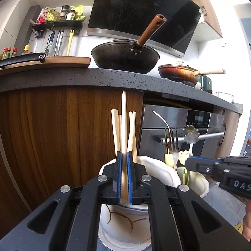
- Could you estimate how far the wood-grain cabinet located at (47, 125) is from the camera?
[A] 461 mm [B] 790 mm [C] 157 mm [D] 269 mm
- [D]
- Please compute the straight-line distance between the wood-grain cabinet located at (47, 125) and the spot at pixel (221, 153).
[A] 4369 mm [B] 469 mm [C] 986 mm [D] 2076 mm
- [C]
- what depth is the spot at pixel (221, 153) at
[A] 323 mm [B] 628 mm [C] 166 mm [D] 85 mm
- [B]
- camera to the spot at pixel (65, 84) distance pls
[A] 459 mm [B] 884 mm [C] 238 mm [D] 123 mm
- [C]
